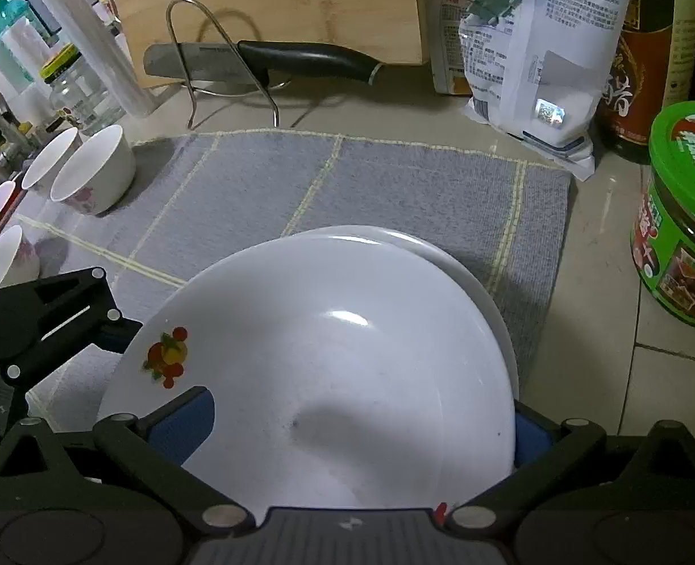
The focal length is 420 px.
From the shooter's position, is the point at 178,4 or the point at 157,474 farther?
the point at 178,4

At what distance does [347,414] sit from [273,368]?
1.56 inches

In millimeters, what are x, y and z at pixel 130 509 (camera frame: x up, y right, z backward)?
(-34, -33, -51)

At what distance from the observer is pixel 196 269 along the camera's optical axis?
303 mm

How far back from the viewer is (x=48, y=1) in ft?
1.102

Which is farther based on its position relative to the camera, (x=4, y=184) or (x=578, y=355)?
(x=4, y=184)

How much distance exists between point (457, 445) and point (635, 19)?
0.228 m

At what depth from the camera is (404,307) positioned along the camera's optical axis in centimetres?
15.4

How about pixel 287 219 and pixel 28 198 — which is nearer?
pixel 287 219

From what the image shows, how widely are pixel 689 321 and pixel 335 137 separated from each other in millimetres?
285

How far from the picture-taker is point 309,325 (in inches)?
6.96

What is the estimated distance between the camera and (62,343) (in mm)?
166

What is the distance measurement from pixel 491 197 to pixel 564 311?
0.089 metres

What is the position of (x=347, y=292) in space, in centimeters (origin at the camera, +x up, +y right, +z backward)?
(-0.4, 0.0, -17.0)

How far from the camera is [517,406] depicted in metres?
0.112

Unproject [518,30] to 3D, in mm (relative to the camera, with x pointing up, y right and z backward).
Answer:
(154, 103, -210)

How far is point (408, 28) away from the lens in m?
0.257

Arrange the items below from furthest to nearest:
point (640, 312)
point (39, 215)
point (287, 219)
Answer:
point (39, 215) → point (287, 219) → point (640, 312)

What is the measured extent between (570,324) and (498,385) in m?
0.107

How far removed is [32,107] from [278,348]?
1091 mm

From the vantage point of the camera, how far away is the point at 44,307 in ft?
0.557

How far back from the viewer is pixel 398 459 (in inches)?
5.44

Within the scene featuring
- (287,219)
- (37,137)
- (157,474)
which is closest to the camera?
(157,474)
